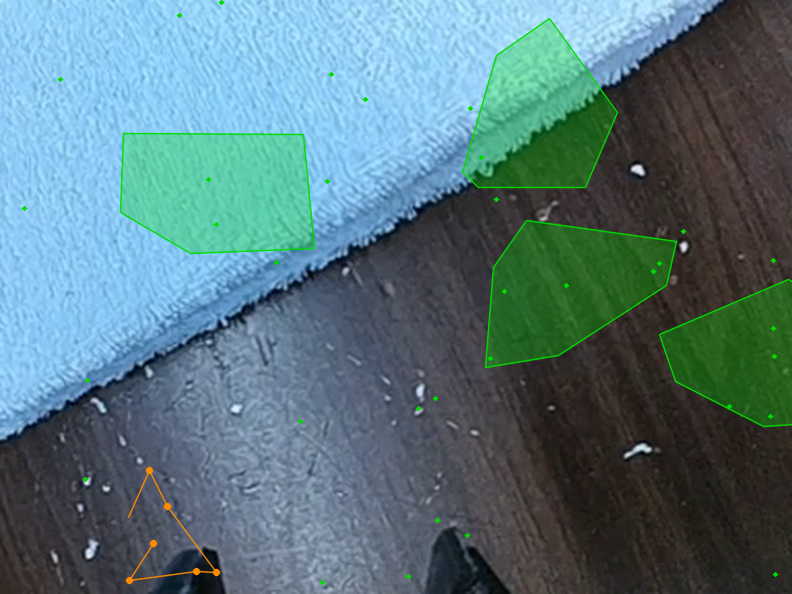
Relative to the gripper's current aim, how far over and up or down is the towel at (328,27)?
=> Slide 0.001 meters right and 0.058 meters up.
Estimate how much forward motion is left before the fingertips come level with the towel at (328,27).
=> 0.120 meters along the approach axis.
